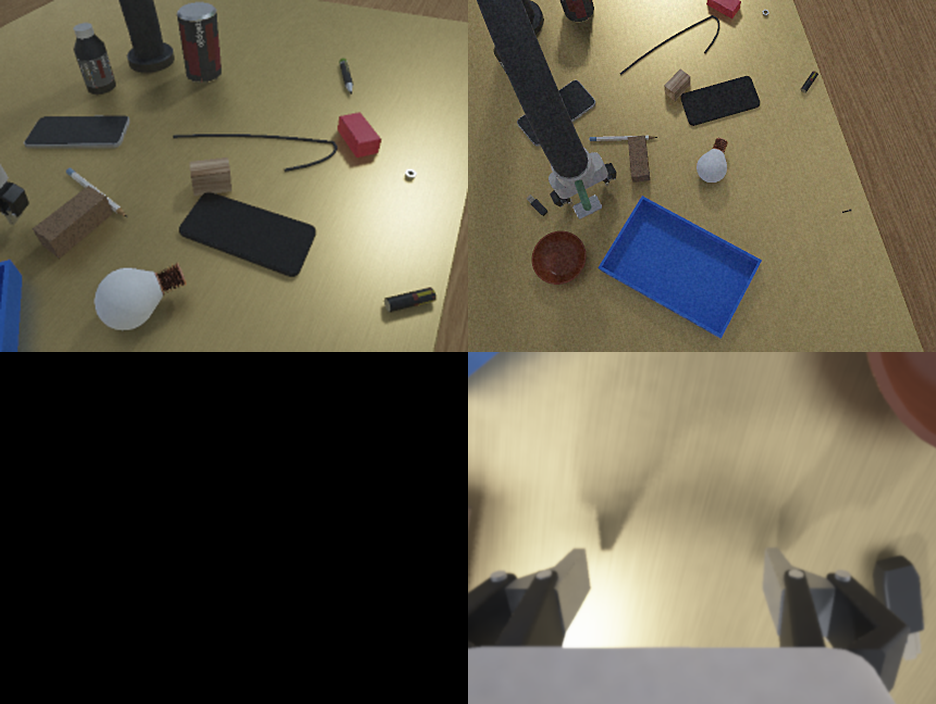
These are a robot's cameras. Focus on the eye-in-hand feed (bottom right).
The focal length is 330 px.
Operator: So how far away from us is the plug at 901,597 in this picture? (in millimetres) Format: JSON
Robot: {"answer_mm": 140}
Operator: What's the depth of point 889,494 in this frame? (in millimetres) Format: JSON
Robot: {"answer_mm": 134}
Operator: Estimate the camera's range to point 509,405. (in millimetres) Format: JSON
Robot: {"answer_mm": 120}
Operator: Estimate the camera's range to point 718,484. (in millimetres) Format: JSON
Robot: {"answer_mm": 132}
Operator: Is point 834,468 less than 80 mm away from where the picture was taken? Format: JSON
Robot: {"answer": false}
